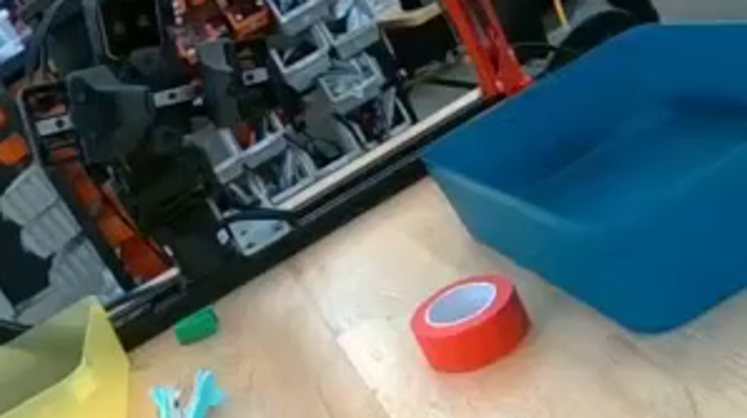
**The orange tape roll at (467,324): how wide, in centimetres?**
5.8

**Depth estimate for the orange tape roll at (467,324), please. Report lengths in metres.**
0.431

